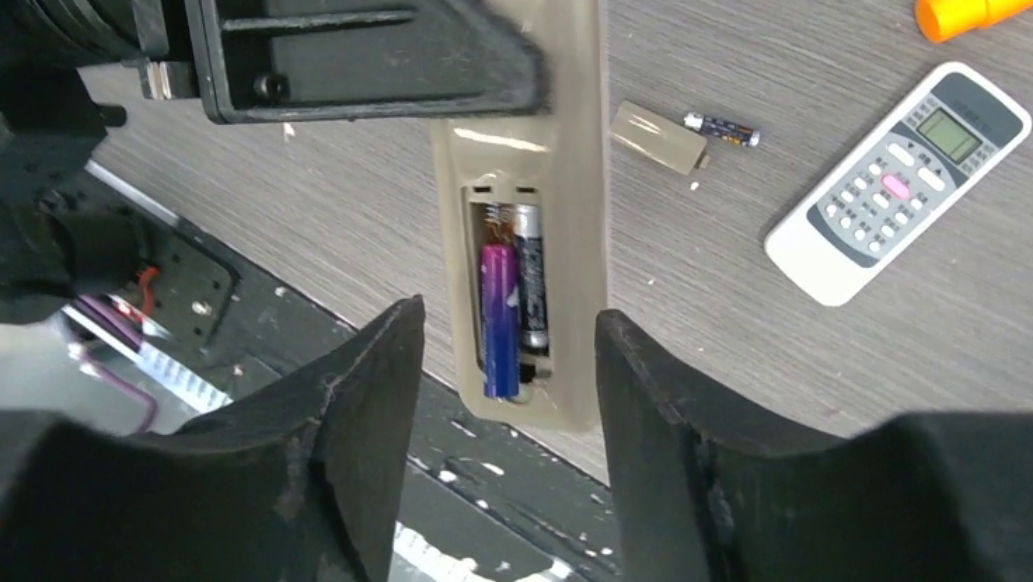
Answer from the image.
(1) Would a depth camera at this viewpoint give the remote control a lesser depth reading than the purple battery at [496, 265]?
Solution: no
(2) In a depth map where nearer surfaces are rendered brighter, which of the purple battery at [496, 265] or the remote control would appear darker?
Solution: the remote control
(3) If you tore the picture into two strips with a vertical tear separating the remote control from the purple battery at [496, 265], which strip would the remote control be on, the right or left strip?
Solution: right
